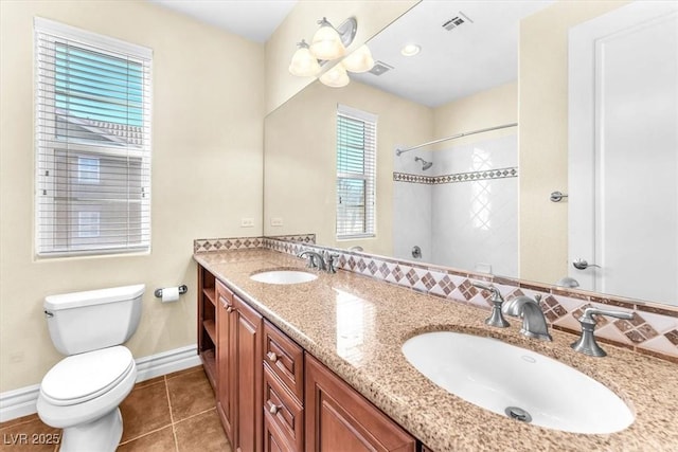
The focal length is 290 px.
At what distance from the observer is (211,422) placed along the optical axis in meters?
1.64

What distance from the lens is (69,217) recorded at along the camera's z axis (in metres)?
1.77

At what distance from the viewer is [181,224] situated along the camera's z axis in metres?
2.13

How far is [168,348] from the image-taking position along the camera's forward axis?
2129 millimetres

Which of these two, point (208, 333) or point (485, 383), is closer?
point (485, 383)

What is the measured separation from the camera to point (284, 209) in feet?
7.40

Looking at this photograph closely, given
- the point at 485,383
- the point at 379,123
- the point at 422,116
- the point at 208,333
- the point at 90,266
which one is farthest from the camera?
the point at 208,333

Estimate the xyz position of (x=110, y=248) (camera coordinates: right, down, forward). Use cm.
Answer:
(-152, 15, 191)

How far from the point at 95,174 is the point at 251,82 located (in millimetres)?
1354

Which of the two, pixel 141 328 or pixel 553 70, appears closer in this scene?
pixel 553 70

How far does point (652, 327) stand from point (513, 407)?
0.36 meters

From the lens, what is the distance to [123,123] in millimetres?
1938

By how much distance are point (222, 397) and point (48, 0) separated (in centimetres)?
250

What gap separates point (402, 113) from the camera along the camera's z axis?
4.26ft

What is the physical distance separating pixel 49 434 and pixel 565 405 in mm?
2336

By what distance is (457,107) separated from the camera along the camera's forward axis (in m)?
1.05

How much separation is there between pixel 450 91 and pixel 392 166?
39 cm

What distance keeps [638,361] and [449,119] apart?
2.83 feet

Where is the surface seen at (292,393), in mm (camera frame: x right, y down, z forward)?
(-135, 492, 842)

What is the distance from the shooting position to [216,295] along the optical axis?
5.33 feet

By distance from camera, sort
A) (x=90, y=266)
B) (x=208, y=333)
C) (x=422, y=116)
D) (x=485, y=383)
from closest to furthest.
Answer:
(x=485, y=383) < (x=422, y=116) < (x=90, y=266) < (x=208, y=333)

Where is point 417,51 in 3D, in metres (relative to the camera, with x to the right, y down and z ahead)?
(0.34, -0.75, 1.22)

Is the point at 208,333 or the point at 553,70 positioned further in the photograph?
the point at 208,333
